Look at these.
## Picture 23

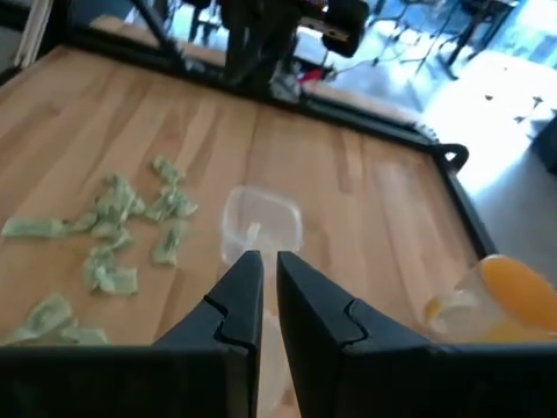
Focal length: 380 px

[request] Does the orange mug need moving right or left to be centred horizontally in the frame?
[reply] left
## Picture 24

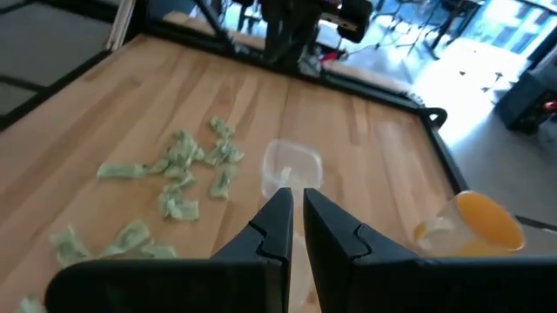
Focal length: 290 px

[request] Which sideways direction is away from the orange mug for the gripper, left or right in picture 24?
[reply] left
